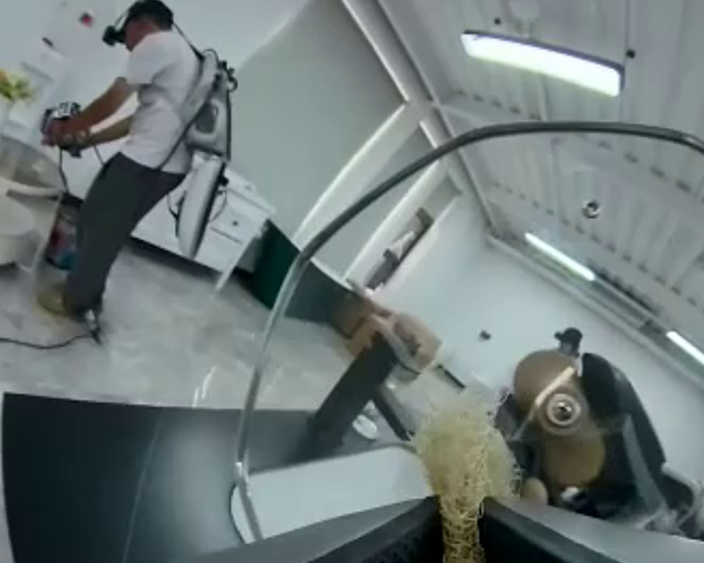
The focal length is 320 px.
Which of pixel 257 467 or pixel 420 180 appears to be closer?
pixel 257 467

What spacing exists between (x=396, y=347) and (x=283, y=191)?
3.171 meters

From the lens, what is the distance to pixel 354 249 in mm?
4298

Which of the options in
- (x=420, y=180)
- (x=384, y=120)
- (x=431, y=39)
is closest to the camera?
(x=431, y=39)

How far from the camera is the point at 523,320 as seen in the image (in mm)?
4205

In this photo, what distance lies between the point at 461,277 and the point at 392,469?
4.852 meters

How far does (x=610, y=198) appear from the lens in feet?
8.251

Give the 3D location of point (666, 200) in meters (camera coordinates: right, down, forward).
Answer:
(2.276, -0.750, 1.717)

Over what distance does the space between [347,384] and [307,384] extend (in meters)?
1.938

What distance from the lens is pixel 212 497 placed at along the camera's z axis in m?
0.270

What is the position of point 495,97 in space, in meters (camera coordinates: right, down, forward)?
(1.268, -1.859, 2.826)

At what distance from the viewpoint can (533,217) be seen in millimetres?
4001

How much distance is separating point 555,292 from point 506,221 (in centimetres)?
134.0

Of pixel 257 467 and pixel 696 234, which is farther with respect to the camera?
pixel 696 234

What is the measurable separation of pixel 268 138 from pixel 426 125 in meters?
1.880

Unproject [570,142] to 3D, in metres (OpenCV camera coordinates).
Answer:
(1.767, -1.293, 2.325)

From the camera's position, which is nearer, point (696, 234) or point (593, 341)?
point (696, 234)

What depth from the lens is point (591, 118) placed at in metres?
2.007

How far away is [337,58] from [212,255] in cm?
202.5

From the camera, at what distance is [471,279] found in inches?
193.00

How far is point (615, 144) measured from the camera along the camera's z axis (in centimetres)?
198.6

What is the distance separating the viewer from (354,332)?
3.564 m

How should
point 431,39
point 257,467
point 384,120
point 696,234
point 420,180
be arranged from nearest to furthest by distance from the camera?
point 257,467 < point 696,234 < point 431,39 < point 384,120 < point 420,180
